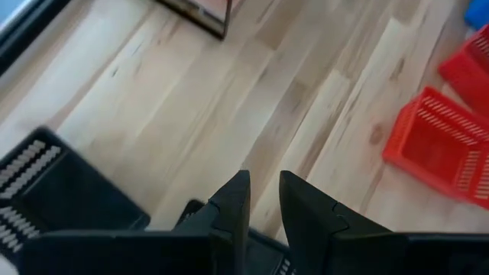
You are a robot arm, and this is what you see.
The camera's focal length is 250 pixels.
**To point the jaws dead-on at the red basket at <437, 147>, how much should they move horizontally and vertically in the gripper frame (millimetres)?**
Shift 291 mm to the right and 88 mm down.

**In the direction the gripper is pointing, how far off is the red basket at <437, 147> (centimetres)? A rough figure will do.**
26 cm forward.

